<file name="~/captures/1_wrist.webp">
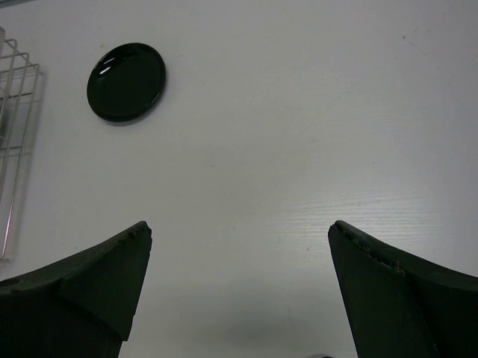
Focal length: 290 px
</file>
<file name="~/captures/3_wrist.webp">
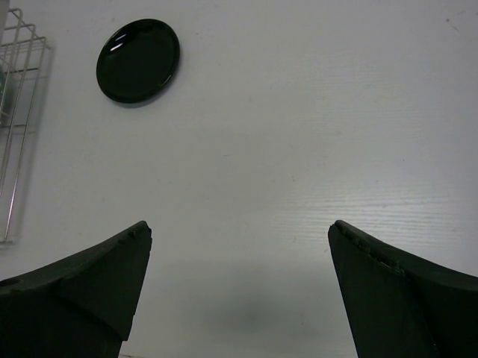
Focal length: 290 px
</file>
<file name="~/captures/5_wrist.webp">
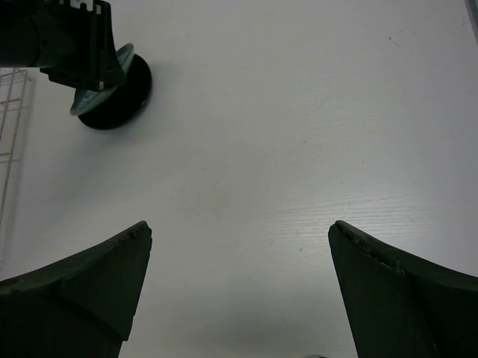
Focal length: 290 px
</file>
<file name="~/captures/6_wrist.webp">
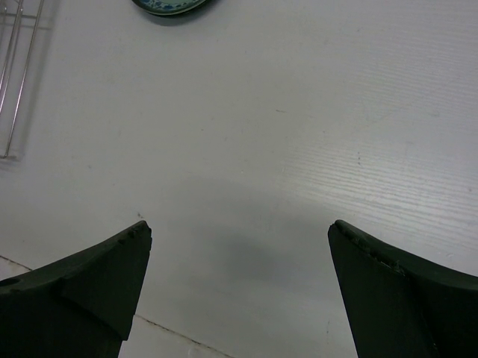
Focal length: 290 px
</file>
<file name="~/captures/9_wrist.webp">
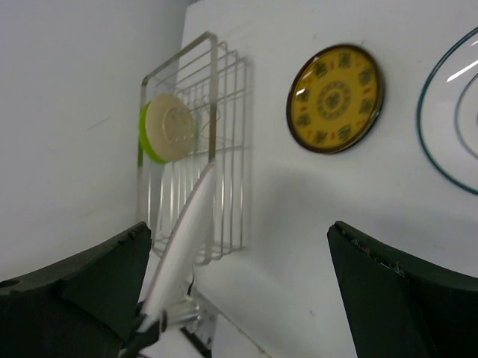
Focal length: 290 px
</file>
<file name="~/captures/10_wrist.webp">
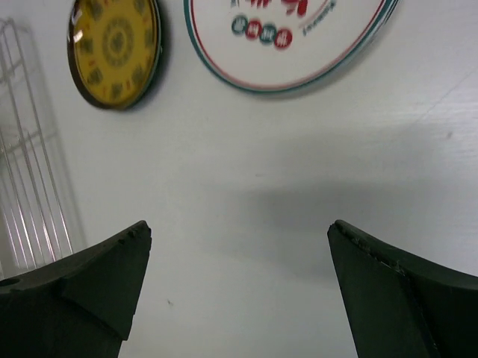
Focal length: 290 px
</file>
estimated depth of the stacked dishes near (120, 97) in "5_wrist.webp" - 49.1 cm
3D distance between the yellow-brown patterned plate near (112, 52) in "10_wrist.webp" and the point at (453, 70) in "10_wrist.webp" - 33.1 cm
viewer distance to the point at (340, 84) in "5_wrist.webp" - 42.2 cm
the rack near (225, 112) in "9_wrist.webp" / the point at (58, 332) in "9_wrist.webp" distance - 57.6 cm
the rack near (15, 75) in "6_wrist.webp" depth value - 41.5 cm
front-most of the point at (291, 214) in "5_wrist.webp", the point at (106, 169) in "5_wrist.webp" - The point at (291, 214) in "5_wrist.webp"
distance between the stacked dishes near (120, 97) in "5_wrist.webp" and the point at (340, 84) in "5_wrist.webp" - 35.5 cm
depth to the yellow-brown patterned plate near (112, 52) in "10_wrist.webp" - 33.6 cm
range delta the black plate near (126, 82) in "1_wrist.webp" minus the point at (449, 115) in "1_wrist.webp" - 13.2 cm
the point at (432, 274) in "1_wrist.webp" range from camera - 7.8 cm
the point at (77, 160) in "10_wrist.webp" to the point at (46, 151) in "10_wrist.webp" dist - 7.8 cm
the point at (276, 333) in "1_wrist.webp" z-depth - 35.9 cm
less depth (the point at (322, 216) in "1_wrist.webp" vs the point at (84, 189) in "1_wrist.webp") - The point at (322, 216) in "1_wrist.webp"
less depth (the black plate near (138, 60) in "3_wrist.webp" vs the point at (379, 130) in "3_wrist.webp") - The point at (379, 130) in "3_wrist.webp"
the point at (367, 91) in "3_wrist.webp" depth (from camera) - 37.7 cm
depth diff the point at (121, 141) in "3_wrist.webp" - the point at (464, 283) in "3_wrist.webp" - 38.7 cm
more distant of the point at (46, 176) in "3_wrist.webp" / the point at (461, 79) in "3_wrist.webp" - The point at (46, 176) in "3_wrist.webp"
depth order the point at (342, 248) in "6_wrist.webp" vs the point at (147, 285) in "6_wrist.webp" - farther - The point at (147, 285) in "6_wrist.webp"
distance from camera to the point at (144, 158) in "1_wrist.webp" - 46.7 cm
